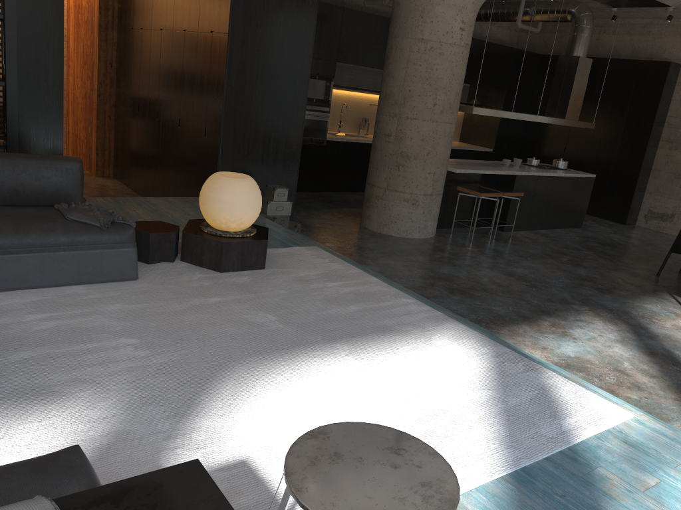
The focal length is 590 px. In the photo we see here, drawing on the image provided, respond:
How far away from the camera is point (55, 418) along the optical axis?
232 cm

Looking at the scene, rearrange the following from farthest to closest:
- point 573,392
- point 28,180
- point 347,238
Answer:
point 347,238, point 28,180, point 573,392

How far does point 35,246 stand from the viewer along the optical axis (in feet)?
11.2

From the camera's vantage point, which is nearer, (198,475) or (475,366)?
(198,475)

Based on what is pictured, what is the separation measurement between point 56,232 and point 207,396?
5.21 ft

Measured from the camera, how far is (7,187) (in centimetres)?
373

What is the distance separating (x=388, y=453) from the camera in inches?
62.4

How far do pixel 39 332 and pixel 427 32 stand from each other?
5.85m

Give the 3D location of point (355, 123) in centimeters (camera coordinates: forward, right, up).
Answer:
(1150, 29, 256)

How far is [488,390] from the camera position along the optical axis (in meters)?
3.03

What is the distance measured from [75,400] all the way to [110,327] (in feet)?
2.40

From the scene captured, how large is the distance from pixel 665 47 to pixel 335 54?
6259mm

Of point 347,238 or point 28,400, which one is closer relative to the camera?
point 28,400

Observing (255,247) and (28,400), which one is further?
(255,247)

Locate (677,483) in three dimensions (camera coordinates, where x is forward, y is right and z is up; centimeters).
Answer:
(248, 141, -96)

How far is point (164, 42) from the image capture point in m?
7.08

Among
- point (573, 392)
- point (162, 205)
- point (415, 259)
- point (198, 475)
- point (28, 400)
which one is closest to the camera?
point (198, 475)

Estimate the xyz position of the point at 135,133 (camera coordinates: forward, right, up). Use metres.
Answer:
(8.14, -2.83, 1.68)

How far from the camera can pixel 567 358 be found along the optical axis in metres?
4.74

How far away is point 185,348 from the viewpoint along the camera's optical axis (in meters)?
3.02

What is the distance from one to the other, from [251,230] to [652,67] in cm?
947

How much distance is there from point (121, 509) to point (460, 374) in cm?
213

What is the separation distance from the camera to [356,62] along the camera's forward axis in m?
9.86
